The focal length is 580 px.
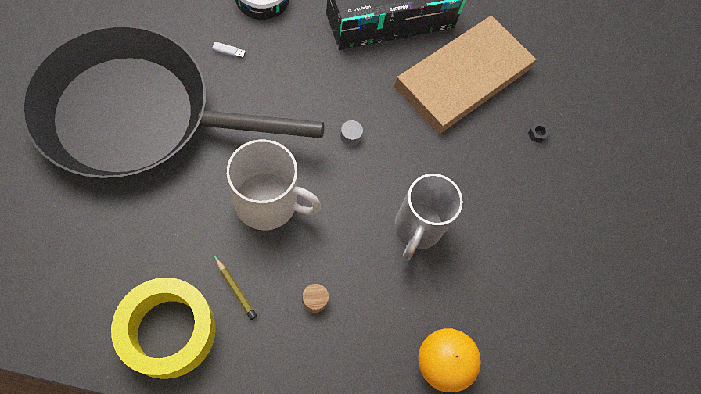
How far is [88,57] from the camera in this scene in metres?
0.84

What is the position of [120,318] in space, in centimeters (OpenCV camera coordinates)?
(-26.8, 14.2, 67.4)

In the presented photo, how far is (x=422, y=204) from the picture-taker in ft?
2.67

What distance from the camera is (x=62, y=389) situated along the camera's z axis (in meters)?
1.44

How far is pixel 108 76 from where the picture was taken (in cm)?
84.3

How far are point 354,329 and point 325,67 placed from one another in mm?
400

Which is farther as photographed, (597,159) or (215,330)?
(597,159)

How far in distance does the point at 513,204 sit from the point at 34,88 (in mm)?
686

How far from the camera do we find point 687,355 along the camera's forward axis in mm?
772

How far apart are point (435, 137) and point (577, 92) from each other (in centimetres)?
25.3

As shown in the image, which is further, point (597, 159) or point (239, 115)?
point (597, 159)

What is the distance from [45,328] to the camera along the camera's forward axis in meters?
0.71

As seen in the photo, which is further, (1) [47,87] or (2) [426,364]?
(1) [47,87]

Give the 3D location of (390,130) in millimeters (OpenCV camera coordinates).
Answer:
(60, -98, 858)

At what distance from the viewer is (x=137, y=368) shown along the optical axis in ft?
2.15

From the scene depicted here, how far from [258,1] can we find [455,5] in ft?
0.99

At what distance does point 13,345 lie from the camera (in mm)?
696
